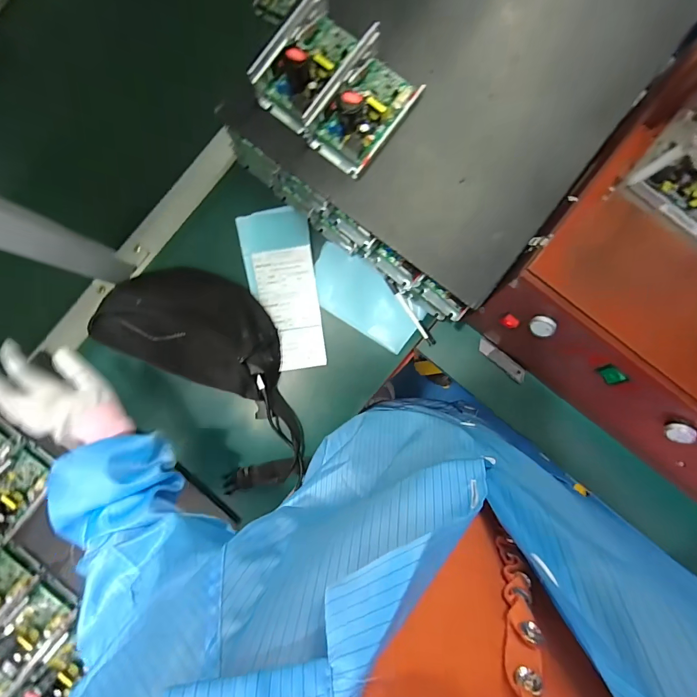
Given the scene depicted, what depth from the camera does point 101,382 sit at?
0.432 metres

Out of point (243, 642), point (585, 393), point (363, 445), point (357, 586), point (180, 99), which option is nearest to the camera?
point (357, 586)

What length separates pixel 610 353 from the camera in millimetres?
410

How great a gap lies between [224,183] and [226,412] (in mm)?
353

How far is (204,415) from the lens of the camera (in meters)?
0.566

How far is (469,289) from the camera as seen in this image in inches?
16.93

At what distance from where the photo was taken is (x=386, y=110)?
1.352 feet

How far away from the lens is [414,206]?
441 millimetres

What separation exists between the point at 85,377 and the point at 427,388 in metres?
1.009

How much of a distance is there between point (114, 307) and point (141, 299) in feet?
0.119

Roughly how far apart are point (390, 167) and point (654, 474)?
57.6cm

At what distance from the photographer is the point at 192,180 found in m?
0.572

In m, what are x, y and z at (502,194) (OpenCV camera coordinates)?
(0.179, -0.180, 0.432)

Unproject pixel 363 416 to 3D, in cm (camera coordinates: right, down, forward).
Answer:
(2.0, 8.8, 48.0)

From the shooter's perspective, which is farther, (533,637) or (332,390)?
(332,390)

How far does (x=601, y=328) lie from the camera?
0.402 meters

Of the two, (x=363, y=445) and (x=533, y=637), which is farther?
(x=363, y=445)

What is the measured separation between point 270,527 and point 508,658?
0.184 meters

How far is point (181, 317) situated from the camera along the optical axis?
529 mm

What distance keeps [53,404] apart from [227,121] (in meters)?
0.386

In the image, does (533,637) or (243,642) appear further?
(243,642)

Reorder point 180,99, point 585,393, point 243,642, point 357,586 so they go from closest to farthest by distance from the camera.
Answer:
1. point 357,586
2. point 243,642
3. point 585,393
4. point 180,99

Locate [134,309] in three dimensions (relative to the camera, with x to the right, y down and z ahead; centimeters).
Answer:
(-30.9, -5.6, 53.5)
